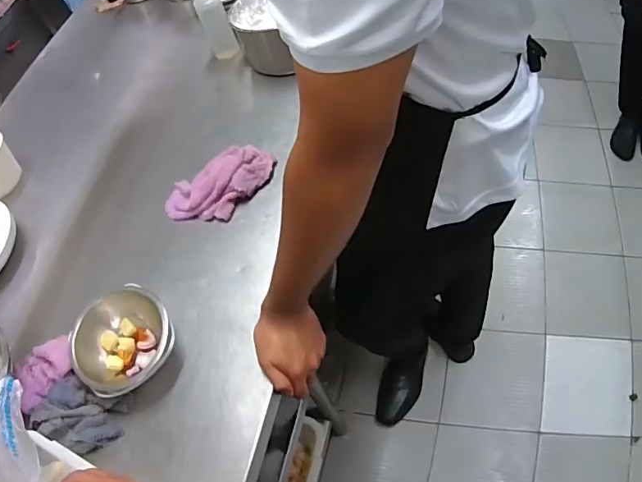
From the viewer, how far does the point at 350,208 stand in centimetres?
53.1

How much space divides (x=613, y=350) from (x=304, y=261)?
4.544ft

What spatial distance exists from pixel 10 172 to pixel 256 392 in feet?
2.672

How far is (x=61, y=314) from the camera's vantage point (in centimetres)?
79.2

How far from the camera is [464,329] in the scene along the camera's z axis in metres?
1.402

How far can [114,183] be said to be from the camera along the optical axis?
3.182 ft

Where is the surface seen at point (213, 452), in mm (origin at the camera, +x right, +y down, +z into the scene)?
(-136, 280, 616)

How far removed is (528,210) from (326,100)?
1664 millimetres

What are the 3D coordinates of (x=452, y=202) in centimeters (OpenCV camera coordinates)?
(17.4, -5.0, 64.8)

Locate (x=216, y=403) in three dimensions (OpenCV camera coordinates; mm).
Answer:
(-139, 224, 658)

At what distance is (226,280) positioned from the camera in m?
0.766

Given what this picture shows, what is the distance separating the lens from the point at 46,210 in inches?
37.59

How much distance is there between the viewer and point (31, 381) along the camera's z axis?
2.258ft

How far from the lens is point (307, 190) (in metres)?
0.503

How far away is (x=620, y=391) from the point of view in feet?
4.504
